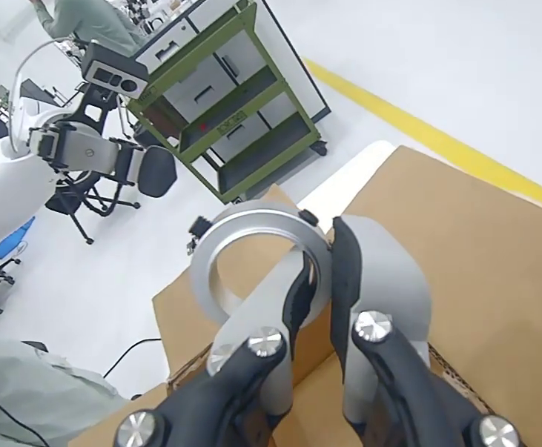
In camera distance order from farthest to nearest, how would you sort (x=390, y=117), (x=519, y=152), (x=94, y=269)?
(x=94, y=269), (x=390, y=117), (x=519, y=152)

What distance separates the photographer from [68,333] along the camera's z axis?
2368 millimetres

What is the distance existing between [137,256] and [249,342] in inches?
100.27

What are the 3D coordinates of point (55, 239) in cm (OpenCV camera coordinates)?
(-207.5, 14.9, 369.2)

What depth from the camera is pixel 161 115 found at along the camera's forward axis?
5.920 feet

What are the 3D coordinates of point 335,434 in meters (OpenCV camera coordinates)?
(0.070, 0.242, 0.384)

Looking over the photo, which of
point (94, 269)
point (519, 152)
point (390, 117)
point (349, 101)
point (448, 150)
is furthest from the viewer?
point (94, 269)

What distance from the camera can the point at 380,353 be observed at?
7.5 centimetres

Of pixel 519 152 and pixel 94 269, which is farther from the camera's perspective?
pixel 94 269

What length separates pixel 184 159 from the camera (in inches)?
67.96

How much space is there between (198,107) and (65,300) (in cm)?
178.0

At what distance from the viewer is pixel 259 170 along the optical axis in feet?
6.07

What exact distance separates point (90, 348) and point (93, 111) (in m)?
2.00

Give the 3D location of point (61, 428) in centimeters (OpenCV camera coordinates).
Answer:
(-45.0, 43.7, 77.7)

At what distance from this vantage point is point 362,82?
1998 mm

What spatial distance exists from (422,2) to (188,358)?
2563 mm

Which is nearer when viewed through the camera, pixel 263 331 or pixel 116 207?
pixel 263 331

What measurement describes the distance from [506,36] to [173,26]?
5.032 ft

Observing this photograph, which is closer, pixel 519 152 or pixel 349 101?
pixel 519 152

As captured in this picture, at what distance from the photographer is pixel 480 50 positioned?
5.000 ft

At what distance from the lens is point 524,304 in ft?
0.60

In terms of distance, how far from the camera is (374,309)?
0.291 feet

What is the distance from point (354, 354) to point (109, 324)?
233.7 cm
